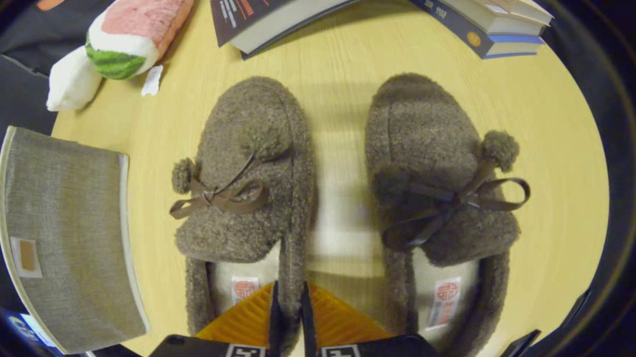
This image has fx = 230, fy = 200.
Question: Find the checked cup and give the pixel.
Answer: I can't spot any checked cup.

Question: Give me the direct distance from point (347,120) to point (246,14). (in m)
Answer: 0.169 meters

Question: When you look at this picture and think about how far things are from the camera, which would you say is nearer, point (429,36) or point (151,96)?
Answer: The closer one is point (429,36).

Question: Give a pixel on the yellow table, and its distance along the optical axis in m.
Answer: (336,66), 0.201 meters

